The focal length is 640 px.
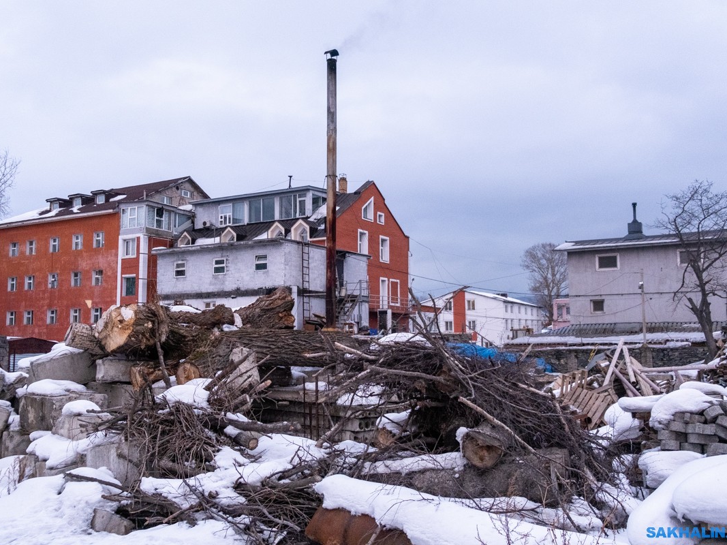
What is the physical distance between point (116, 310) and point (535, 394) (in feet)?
22.0

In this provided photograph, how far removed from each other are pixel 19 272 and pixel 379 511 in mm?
46149

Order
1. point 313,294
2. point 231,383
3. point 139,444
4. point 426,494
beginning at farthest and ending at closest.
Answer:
point 313,294, point 231,383, point 139,444, point 426,494

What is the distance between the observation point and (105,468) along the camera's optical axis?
8.02 metres

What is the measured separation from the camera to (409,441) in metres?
7.49

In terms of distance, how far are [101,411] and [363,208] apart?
30.5 metres

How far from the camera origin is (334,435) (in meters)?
7.94

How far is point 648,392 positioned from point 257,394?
8344 millimetres

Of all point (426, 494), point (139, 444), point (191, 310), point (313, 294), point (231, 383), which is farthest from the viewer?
point (313, 294)

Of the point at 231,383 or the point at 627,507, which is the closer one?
the point at 627,507

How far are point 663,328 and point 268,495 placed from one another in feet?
92.3

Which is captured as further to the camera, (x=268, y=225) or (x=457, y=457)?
(x=268, y=225)

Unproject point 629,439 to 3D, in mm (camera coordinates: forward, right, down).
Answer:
(8318, 3424, 2156)

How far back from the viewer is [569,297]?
3410 centimetres

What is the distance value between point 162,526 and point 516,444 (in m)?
3.78

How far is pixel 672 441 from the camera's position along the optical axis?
743cm

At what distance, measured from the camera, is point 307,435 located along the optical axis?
386 inches

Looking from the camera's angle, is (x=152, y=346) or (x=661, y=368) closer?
(x=152, y=346)

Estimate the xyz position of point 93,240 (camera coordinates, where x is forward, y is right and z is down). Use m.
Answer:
(41.87, -17.61, -2.11)

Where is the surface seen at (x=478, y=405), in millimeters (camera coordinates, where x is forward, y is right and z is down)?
(6583, 1175, 1360)

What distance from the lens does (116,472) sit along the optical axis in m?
7.91

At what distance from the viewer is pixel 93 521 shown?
7.11 metres

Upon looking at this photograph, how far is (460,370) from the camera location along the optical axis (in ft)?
22.0
